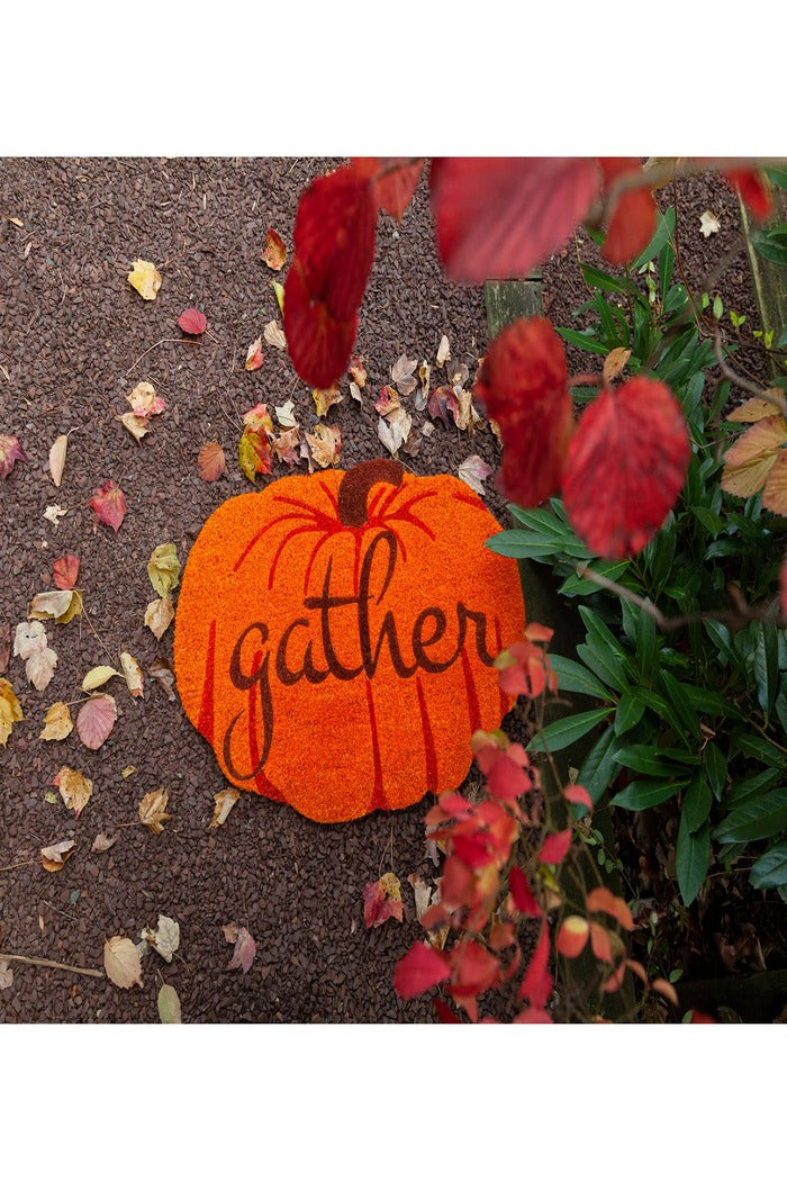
1. Along the viewing direction, how far away is the coir doormat seen at (344, 637)? Reply in plain English.
The depth of the coir doormat seen at (344, 637) is 1.89 m.
2. Could you check which is nearer to the camera, the spot at (591, 843) or the spot at (215, 403)? Reply in plain English.
When the spot at (591, 843) and the spot at (215, 403) are compared by distance to the camera, the closer is the spot at (591, 843).
3. What distance is the spot at (315, 709) from the camera at? Reply in plain English.
In this image, the depth of the spot at (315, 709) is roughly 1.87 m.
4. Range to the spot at (354, 848)? Reply in plain English.
The spot at (354, 848) is at a depth of 1.83 m.
5. How far from the coir doormat seen at (344, 637) is the spot at (315, 709)? Reply in plain English.
The coir doormat seen at (344, 637) lies at a distance from the spot at (315, 709) of about 0.14 m.
